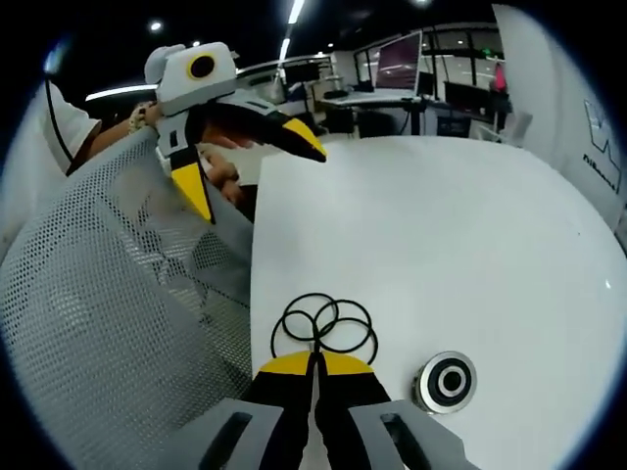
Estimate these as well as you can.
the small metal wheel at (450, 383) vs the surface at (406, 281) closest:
The small metal wheel at (450, 383)
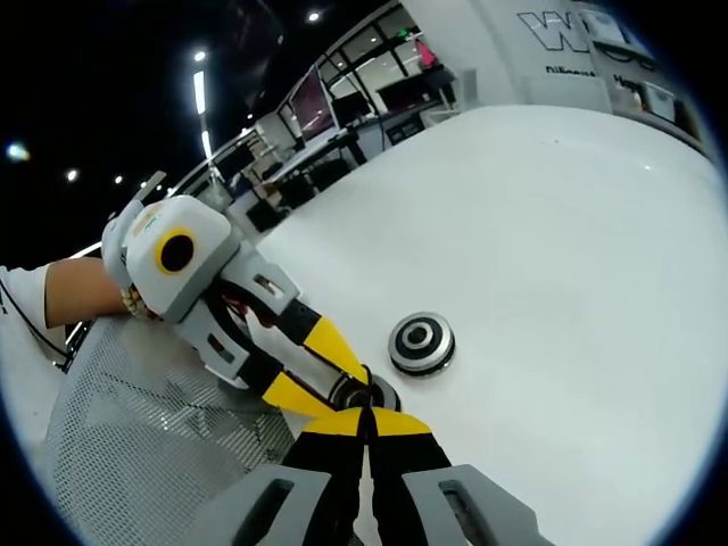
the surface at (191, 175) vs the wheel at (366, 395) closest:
The wheel at (366, 395)
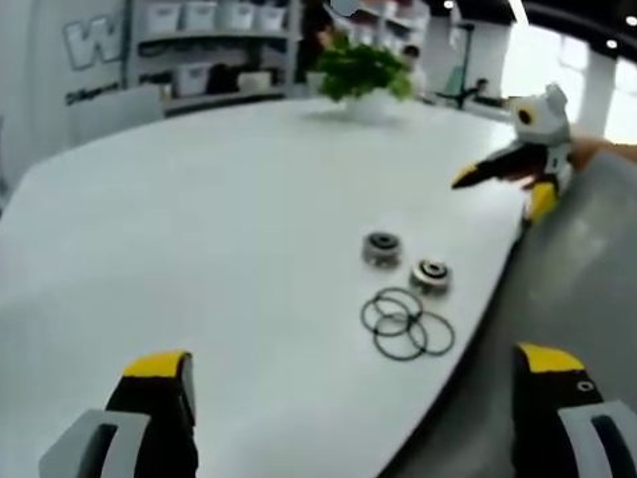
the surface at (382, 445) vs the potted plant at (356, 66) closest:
The surface at (382, 445)
